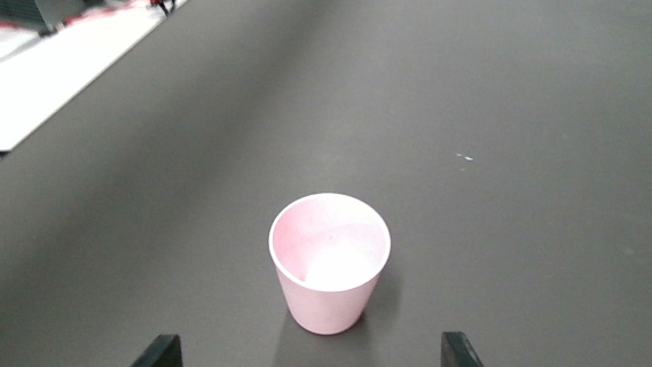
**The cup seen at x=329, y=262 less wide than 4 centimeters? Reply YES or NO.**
NO

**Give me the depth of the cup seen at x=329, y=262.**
It's 0.340 meters away.

